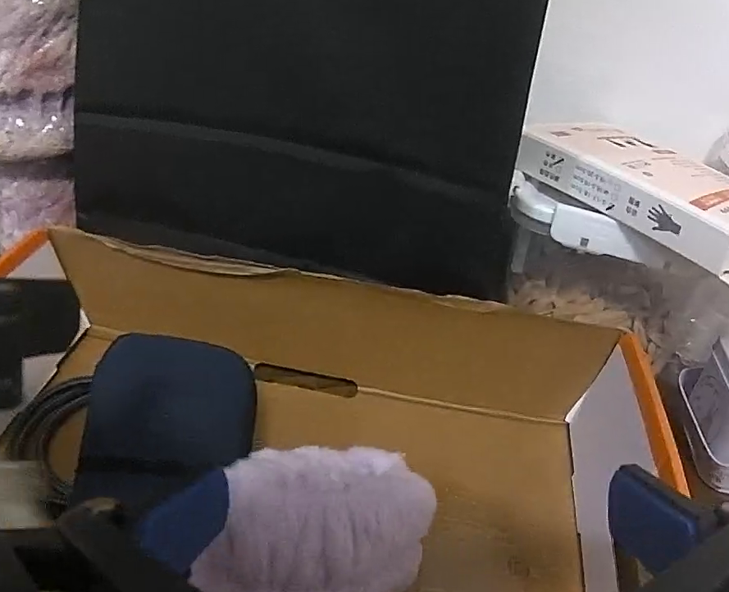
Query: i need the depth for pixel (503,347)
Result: Roughly 30.4 cm.
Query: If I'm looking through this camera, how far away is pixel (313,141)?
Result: 29.2 cm.
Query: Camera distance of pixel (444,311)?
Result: Pixel (444,311) sits about 29.9 cm away.
